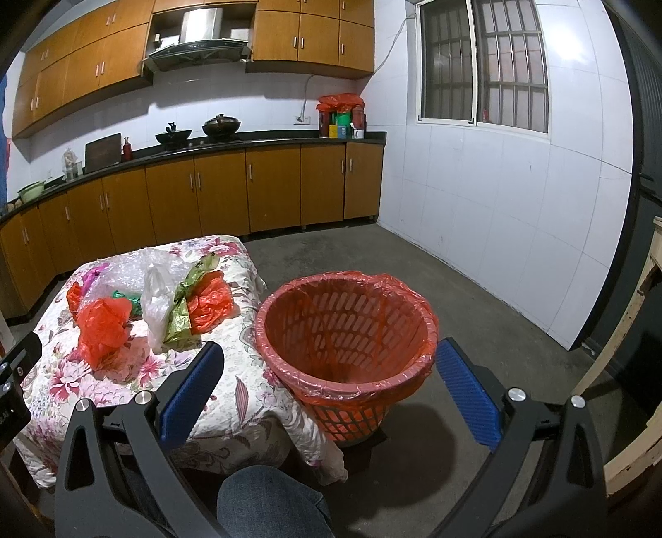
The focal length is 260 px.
how far away is the red bag located at 346,335 from the camera in this shot
(Unit: feet) No need to be exact. Tell me briefly. Answer: Looks like 2 feet.
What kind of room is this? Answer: It is a kitchen with white tiled walls and a grey floor.
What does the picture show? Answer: A wide-angle view from a gripper shows a kitchen with wooden cabinets, a red lattice bin with a plastic liner, and crumpled plastic bags on a flowery cloth.
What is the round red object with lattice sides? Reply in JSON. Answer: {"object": "plastic basket bin"}
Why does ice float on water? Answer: Ice floats because it is less dense than liquid water.
What distance separates the surface at 454,152 from the camera (feet)? No need to be exact. Tell me briefly. Answer: It's 5 feet away.
Can you tell how far the surface at 460,290 is from the camera (feet)? No need to be exact. Tell me briefly. Answer: 5 feet, roughly.
